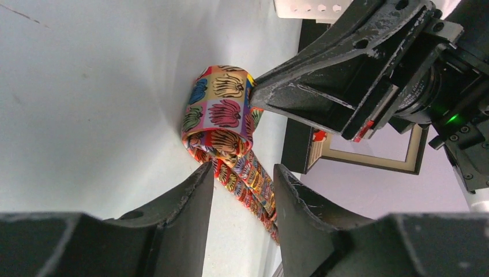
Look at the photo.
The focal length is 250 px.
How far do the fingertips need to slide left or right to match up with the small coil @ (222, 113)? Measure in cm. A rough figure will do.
left 1

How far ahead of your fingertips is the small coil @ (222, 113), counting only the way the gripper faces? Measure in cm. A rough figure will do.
2

